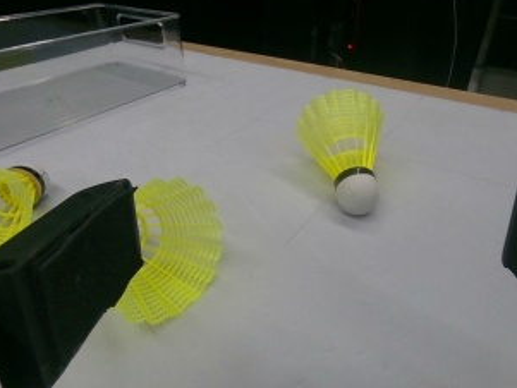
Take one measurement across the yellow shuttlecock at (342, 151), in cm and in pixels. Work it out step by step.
Physical size ≈ 4.7 cm
Edges: (308, 151), (375, 151)
Apparent size = 375 - 308 = 67 px
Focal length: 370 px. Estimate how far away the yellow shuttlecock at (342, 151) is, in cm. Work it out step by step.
Distance = focal length · physical size / apparent size = 370 · 4.7 / 67 = 26.0 cm
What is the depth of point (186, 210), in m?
0.190
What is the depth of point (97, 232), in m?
0.070
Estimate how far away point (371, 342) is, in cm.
16.6
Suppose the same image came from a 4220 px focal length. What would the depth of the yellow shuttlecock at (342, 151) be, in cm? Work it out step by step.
Distance = focal length · physical size / apparent size = 4220 · 4.7 / 67 = 296.0 cm
